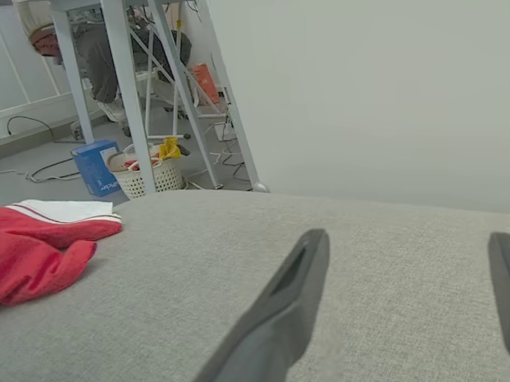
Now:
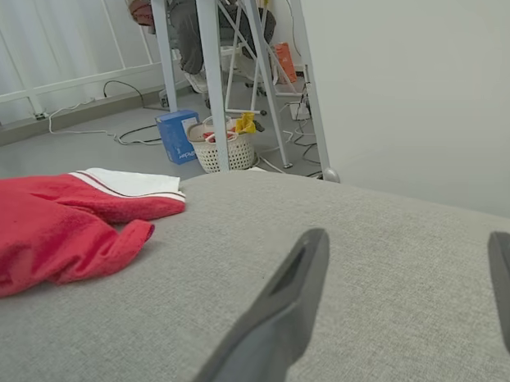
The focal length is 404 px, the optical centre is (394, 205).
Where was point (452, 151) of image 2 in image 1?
[367, 155]
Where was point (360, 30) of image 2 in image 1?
[273, 53]
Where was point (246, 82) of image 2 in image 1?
[165, 106]
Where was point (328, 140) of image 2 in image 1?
[252, 158]
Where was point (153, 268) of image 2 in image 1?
[101, 280]
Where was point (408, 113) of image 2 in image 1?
[325, 125]
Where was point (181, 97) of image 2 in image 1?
[96, 127]
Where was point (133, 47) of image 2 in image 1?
[37, 79]
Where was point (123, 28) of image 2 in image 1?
[24, 60]
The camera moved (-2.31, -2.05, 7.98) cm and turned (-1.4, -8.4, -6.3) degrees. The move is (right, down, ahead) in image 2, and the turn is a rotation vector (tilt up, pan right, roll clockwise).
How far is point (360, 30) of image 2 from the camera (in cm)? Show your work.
In image 1: (273, 53)
Lens distortion: small
Without the rotation = (273, 53) rotated by (1.4, 8.4, 6.3) degrees = (352, 37)
Parallax in x = 352 - 360 = -8 px, too small to triangulate
Depth ≈ 65.8 cm
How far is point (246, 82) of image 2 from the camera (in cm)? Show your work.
In image 1: (165, 106)
Lens distortion: small
Without the rotation = (165, 106) rotated by (1.4, 8.4, 6.3) degrees = (248, 82)
Parallax in x = 248 - 246 = 2 px, too small to triangulate
Depth ≈ 280.3 cm
